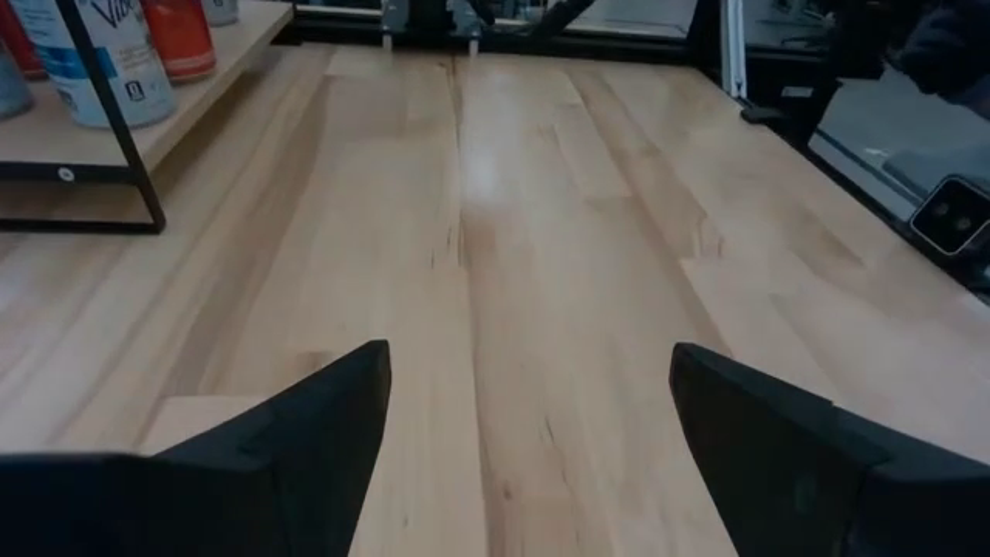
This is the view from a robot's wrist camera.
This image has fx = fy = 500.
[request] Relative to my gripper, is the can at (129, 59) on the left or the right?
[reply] left
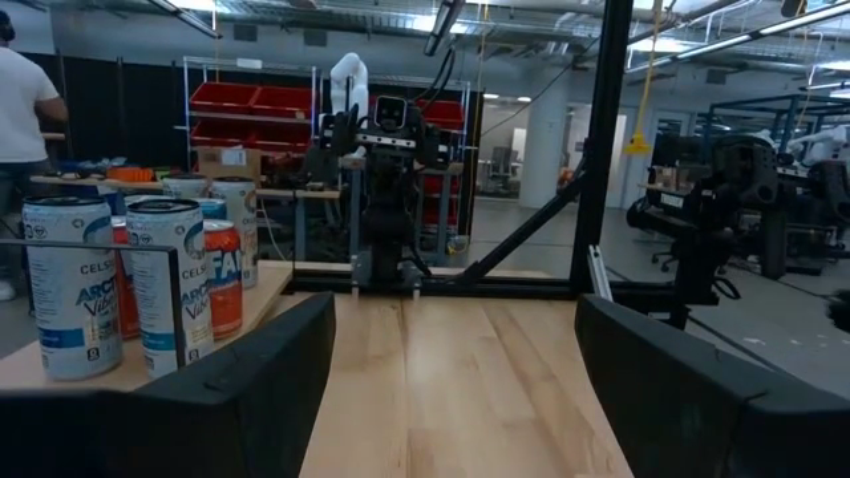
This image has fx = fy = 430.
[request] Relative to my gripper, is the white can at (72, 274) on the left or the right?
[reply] left
